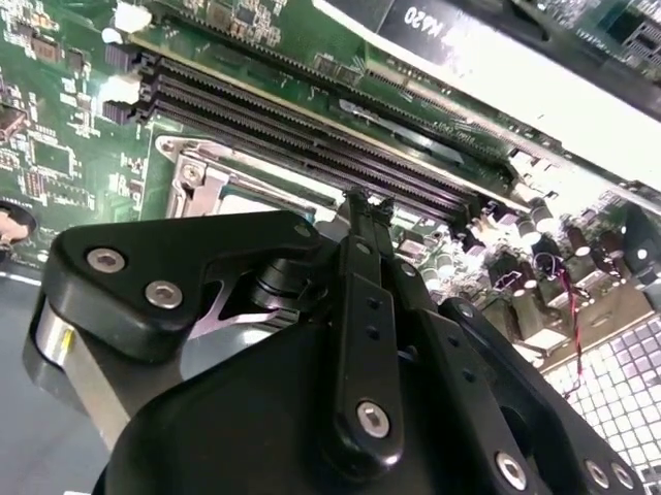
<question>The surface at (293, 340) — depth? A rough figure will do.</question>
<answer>8 centimetres</answer>
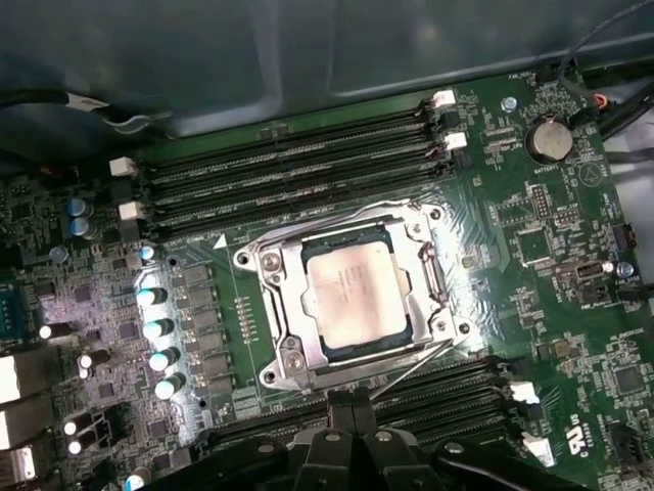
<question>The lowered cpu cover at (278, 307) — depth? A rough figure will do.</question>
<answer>18 centimetres</answer>
